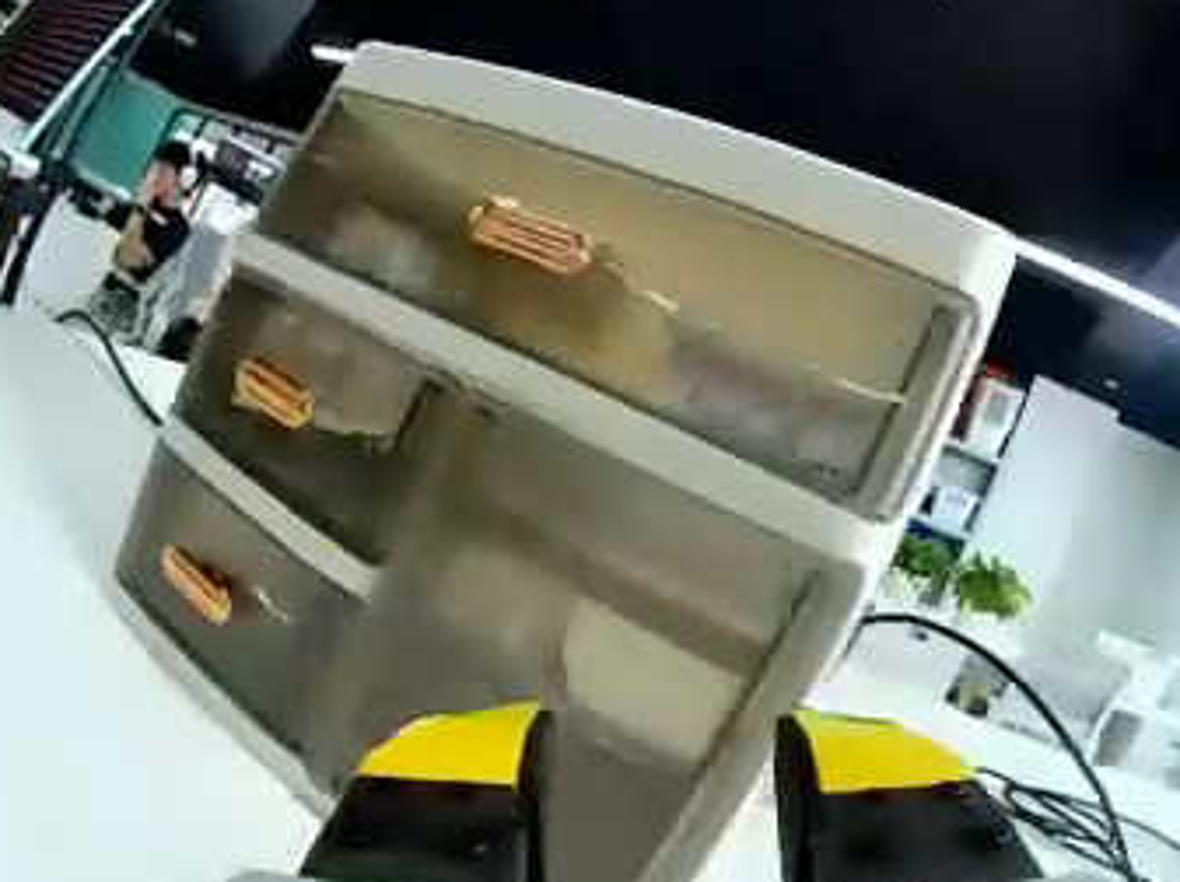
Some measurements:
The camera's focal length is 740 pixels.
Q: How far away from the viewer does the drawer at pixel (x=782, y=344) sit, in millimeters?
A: 171 mm.
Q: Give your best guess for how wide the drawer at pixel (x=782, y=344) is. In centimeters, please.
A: 5.4 cm.
